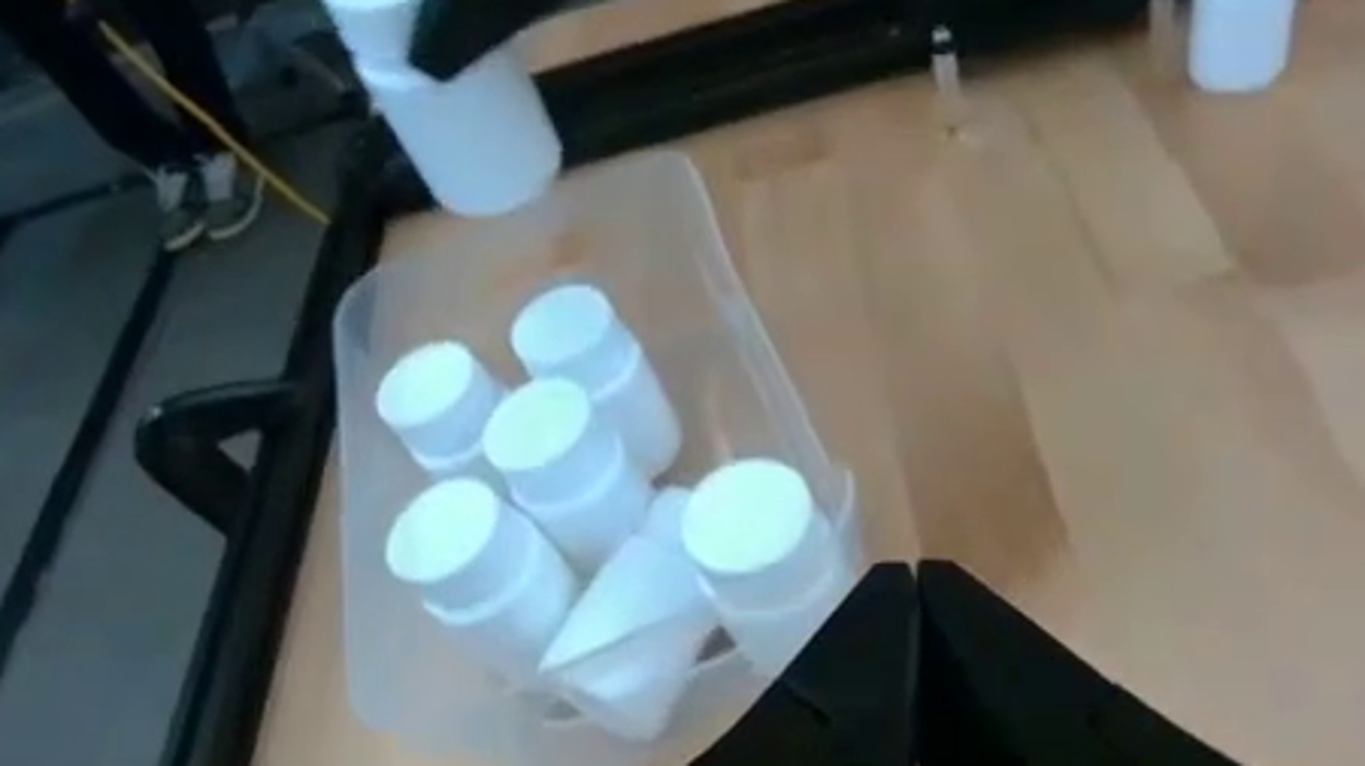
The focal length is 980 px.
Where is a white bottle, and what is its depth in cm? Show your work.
Location: (573, 337)
Edges: (532, 299), (680, 447)
Apparent size = √((680 − 532)² + (447 − 299)²) = 209 px
Actual size ≈ 7.2 cm
Depth = focal length × actual size / apparent size = 980 × 7.2 / 209 = 33.8 cm
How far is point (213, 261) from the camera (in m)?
2.146
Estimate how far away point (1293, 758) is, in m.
0.260
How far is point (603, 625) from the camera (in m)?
0.291
